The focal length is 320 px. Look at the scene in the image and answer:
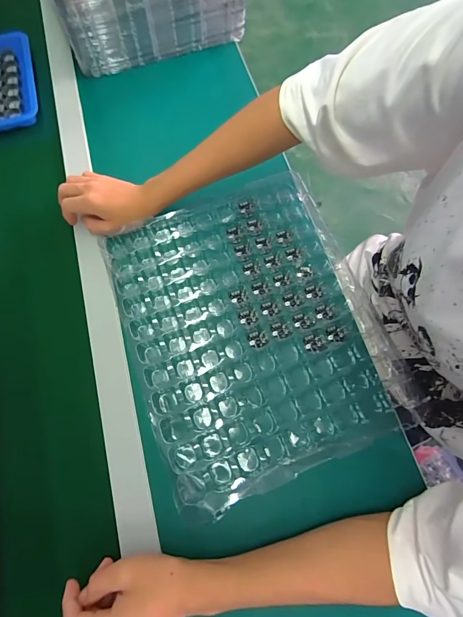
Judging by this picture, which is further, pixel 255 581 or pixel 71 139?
pixel 71 139

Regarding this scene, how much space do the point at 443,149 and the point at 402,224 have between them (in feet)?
3.635

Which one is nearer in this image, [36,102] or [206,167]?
[206,167]

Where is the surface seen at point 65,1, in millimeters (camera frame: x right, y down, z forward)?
(-238, -441, 461)

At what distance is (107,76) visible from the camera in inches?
22.38

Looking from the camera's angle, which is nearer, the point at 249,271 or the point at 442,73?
the point at 442,73

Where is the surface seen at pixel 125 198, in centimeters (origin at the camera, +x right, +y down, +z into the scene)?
(-14.1, -14.7, 42.9)

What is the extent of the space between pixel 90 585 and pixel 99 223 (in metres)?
0.399

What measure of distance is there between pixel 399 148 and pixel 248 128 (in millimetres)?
152

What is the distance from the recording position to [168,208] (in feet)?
1.453

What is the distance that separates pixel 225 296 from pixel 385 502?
30.3 cm

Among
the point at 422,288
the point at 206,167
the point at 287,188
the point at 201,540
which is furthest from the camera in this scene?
the point at 287,188

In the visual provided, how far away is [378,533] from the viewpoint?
12.10 inches

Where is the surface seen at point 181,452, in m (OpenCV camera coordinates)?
(-0.055, 0.162, 0.360)

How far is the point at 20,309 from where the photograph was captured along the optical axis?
2.220 ft

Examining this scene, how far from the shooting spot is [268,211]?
0.473m

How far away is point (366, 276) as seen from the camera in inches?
22.28

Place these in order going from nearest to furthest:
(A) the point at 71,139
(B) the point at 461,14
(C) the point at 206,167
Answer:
1. (B) the point at 461,14
2. (C) the point at 206,167
3. (A) the point at 71,139

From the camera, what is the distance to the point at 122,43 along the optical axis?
1.748ft

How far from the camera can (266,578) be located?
0.960ft

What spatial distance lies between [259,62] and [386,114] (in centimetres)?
164.6

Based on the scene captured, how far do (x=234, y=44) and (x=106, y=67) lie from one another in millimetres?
237

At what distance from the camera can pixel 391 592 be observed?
0.922 feet
